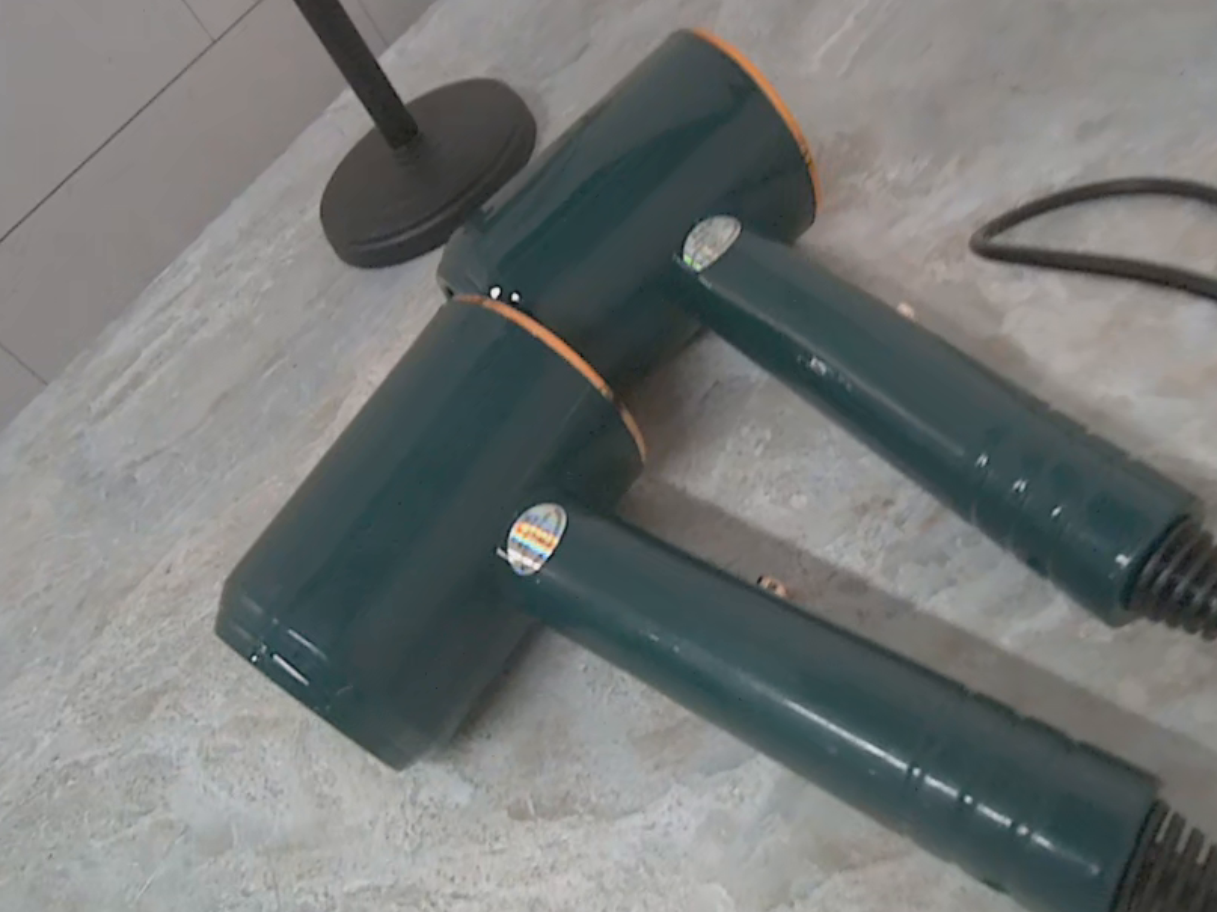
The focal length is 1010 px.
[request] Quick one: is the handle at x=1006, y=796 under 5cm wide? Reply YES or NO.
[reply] YES
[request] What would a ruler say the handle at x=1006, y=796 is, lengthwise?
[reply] approx. 16cm
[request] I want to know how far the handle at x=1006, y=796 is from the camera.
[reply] approx. 20cm
